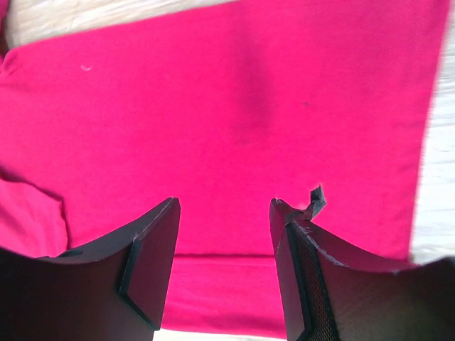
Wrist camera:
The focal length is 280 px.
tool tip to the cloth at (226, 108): 4.9 in.
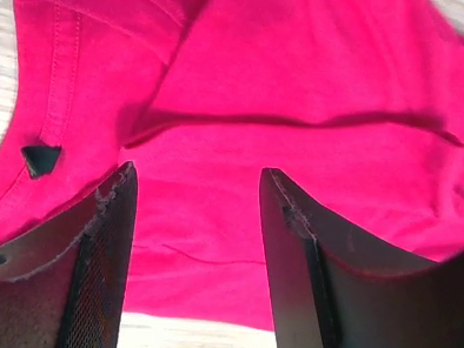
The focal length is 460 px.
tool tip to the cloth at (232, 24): 2.6 in.
